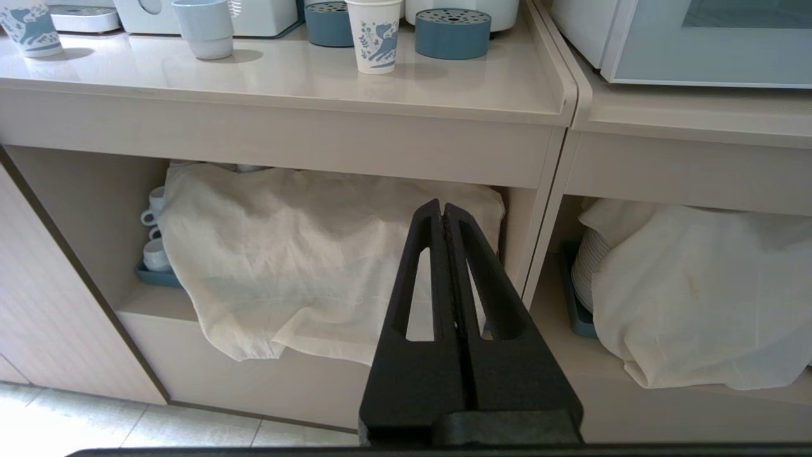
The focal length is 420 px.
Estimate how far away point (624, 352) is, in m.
0.787
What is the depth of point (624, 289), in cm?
73.0
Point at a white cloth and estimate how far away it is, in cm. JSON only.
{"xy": [286, 237], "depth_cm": 80.3}
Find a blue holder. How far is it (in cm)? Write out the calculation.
Location: (452, 29)
Endpoints: (415, 33), (490, 33)
Apparent span = 490 − 415 = 75 px
True span ≈ 11.4 cm
Distance = focal length × true span / apparent span = 420 × 11.4 / 75 = 63.8 cm
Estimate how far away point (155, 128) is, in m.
0.570
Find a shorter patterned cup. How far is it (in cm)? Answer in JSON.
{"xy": [26, 21], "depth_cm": 59.6}
